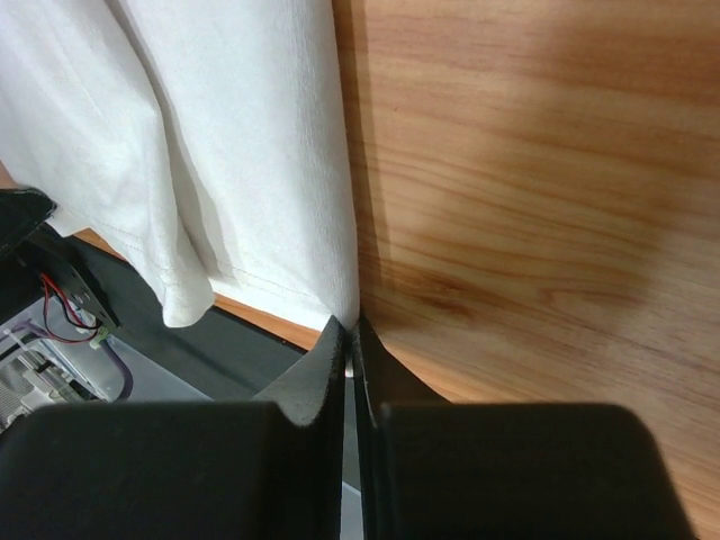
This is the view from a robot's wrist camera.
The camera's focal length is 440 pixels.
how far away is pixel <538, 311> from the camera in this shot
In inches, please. 4.0 in
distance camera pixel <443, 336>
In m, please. 0.128 m
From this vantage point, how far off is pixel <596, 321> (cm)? 9.4 cm
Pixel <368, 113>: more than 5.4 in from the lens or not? no
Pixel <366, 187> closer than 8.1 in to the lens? yes
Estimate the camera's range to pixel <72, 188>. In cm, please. 19.6 cm
